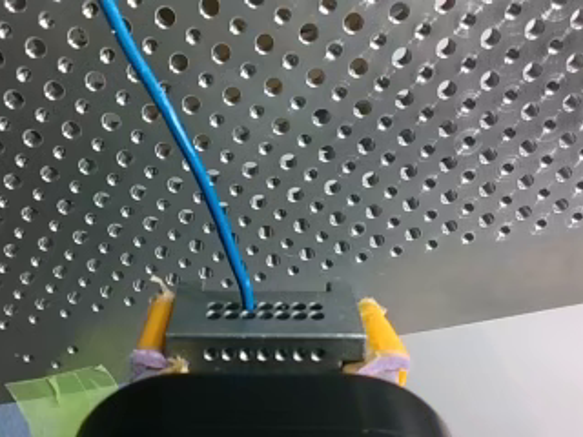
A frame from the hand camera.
Query: Not the pixel distance, the real one: how far is the spot at pixel x=394, y=148 from the spot at pixel x=552, y=403? Answer in a sentence.
Result: They're about 0.248 meters apart.
Query: For the log: distance between the spot at pixel x=86, y=168 and the spot at pixel x=250, y=250? Tell me briefly.
Result: ~0.099 meters
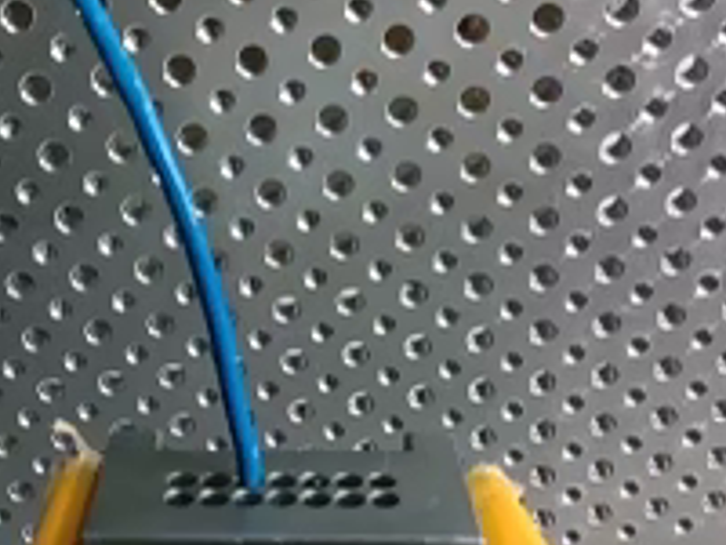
Query: Not the pixel distance, the real one: how far is the spot at pixel x=539, y=328 from the perforated table at x=673, y=143? Answer in a sentence.
Result: They're about 0.071 meters apart.
Query: For the log: distance between the spot at pixel x=629, y=506 and the spot at pixel x=618, y=114? Tell me briefly.
Result: ~0.150 meters
